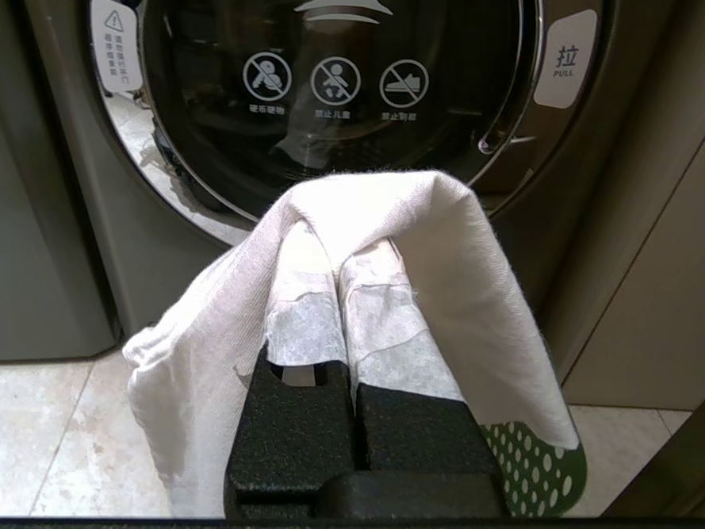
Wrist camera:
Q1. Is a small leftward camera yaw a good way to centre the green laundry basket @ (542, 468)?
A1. no

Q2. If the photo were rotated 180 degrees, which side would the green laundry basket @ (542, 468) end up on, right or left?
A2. left

